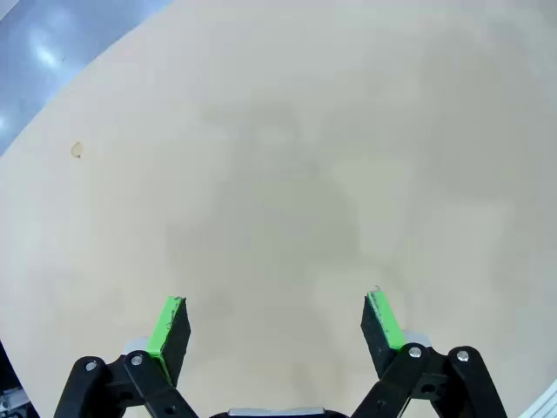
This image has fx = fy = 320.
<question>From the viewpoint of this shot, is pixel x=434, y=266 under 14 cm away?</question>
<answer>No.</answer>
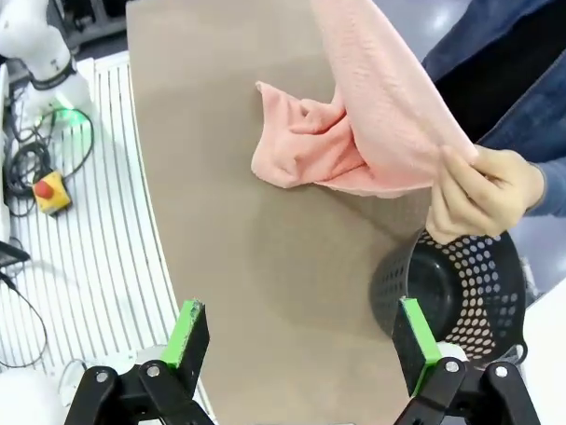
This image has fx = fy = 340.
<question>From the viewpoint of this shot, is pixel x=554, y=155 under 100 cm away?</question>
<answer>Yes.</answer>
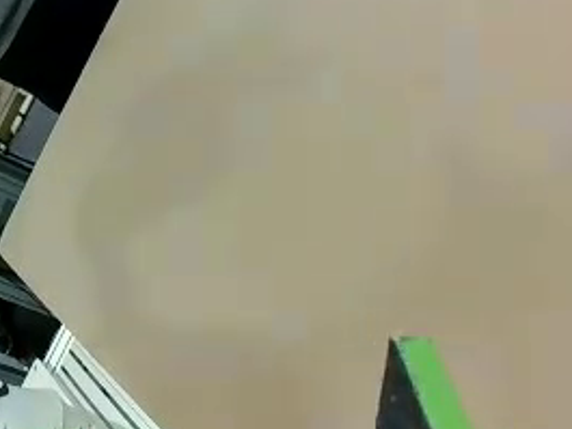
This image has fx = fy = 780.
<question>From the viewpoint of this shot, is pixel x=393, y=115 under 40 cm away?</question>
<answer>No.</answer>
